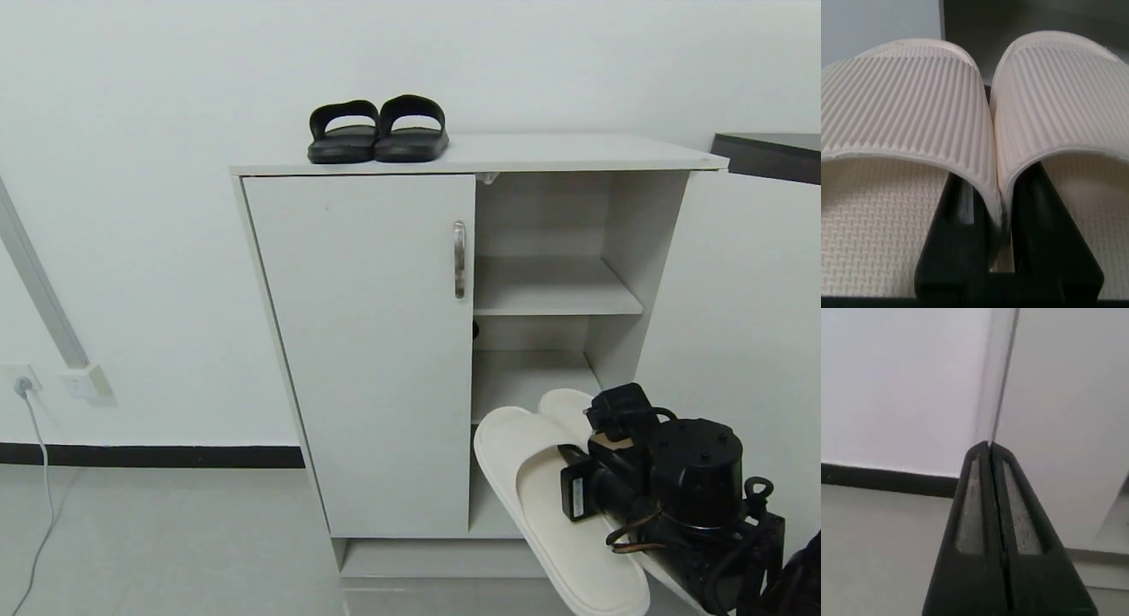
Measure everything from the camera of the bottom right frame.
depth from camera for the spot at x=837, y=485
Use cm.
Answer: 67.4 cm.
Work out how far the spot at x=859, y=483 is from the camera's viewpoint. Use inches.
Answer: 26.4 in.
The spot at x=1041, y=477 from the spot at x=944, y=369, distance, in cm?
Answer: 25.5 cm.
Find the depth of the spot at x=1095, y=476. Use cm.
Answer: 43.4 cm.
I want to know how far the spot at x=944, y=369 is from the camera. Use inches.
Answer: 21.8 in.
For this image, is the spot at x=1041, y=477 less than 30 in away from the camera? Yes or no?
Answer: Yes.
